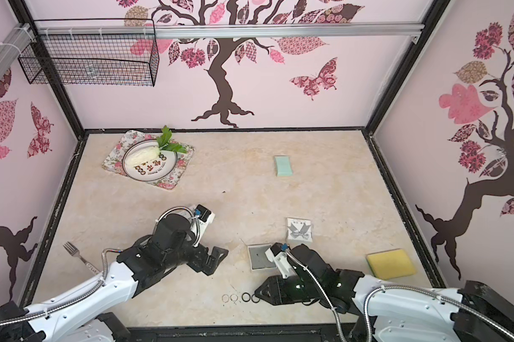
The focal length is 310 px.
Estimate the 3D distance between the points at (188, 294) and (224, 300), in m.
0.101
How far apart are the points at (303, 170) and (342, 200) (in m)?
0.167
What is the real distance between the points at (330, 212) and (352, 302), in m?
0.427
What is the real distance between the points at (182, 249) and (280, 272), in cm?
25.7
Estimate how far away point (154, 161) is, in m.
1.115
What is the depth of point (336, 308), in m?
0.619
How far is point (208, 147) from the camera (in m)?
1.172
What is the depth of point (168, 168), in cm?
109.4
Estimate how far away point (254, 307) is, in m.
0.818
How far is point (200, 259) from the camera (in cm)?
71.6
